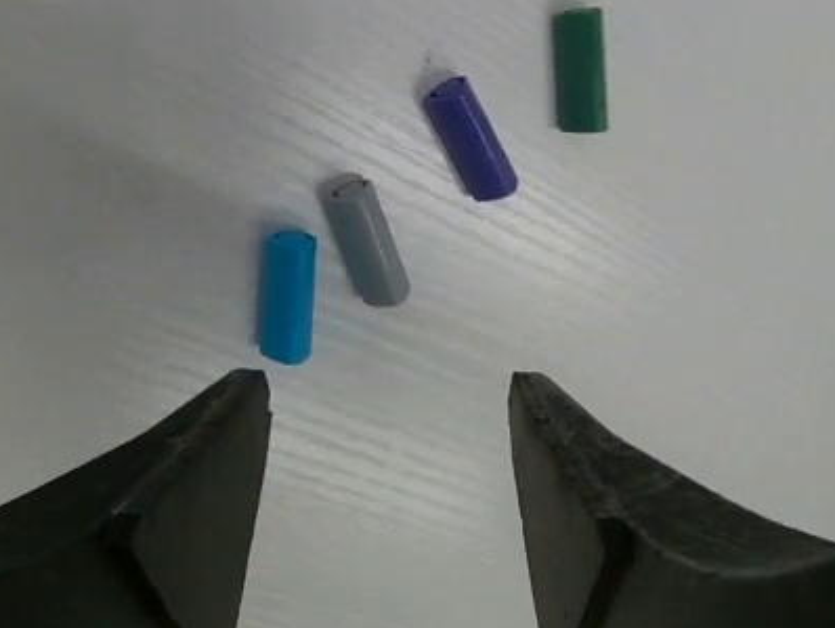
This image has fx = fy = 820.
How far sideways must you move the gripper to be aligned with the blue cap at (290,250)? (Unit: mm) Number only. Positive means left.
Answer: 24
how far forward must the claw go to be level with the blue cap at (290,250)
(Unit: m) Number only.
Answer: 0.05
